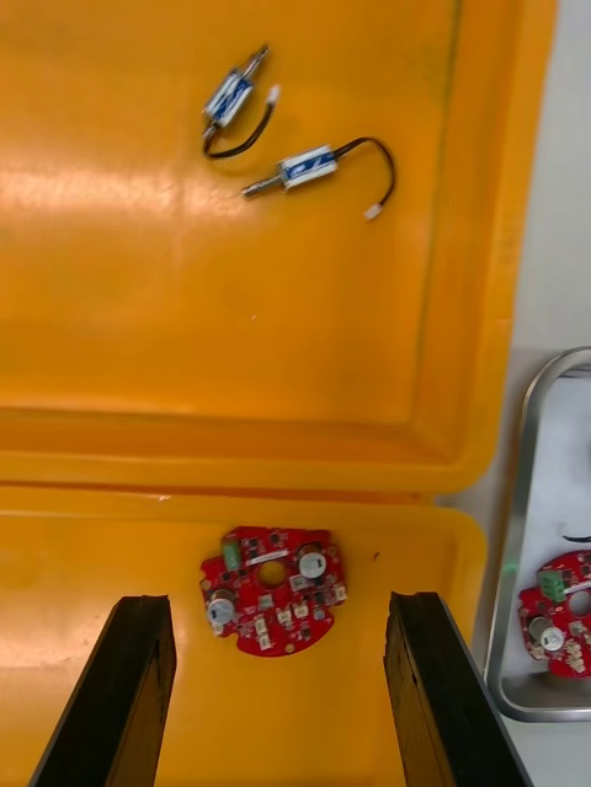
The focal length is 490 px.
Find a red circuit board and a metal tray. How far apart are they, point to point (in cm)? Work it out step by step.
Red circuit board: pixel (237, 588), depth ~ 30.9 cm
Metal tray: pixel (526, 692), depth ~ 33.7 cm
Offset across the image ~ 21.9 cm
Depth offset = 33.7 - 30.9 = 2.8 cm
Total distance = sqrt(offset across the image**2 + depth offset**2) = sqrt(21.9**2 + 2.8**2) = 22.1 cm
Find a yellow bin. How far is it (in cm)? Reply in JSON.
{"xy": [156, 359], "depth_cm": 29.0}
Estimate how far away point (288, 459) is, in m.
0.24
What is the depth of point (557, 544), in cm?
33.4
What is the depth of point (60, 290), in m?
0.28
